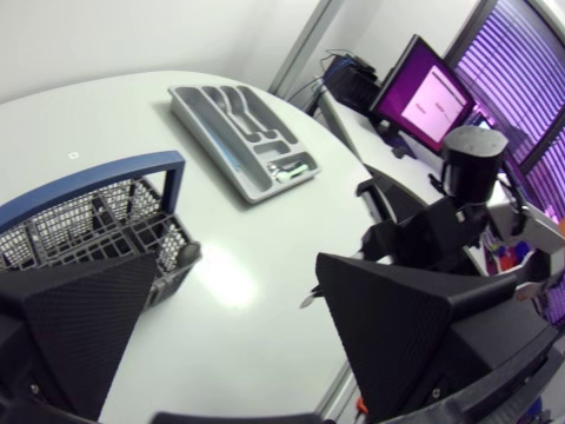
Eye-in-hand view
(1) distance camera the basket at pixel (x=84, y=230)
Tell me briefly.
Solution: The range from the camera to the basket at pixel (x=84, y=230) is 8.8 inches.
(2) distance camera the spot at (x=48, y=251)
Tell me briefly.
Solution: The range from the camera to the spot at (x=48, y=251) is 7.4 inches.
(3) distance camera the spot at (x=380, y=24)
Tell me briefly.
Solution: The range from the camera to the spot at (x=380, y=24) is 64.3 inches.
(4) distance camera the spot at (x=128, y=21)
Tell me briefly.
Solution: The range from the camera to the spot at (x=128, y=21) is 18.6 inches.
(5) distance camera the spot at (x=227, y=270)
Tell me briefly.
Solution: The range from the camera to the spot at (x=227, y=270) is 16.6 inches.
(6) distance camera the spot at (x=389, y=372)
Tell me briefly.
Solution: The range from the camera to the spot at (x=389, y=372) is 2.4 inches.
